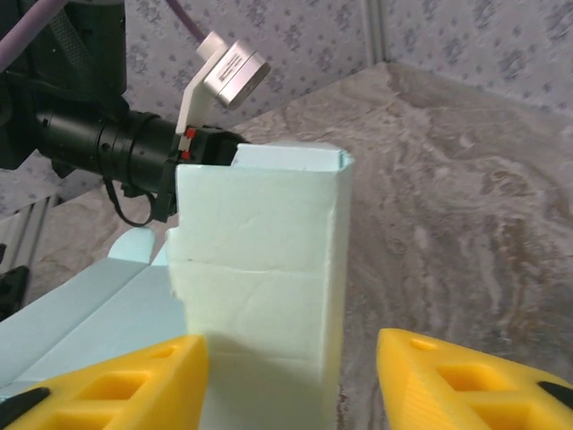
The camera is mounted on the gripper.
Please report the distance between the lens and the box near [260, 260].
about 8.3 cm
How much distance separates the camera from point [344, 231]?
about 8.5 cm
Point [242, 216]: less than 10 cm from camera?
yes
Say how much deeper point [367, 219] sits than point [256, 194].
about 31.8 cm
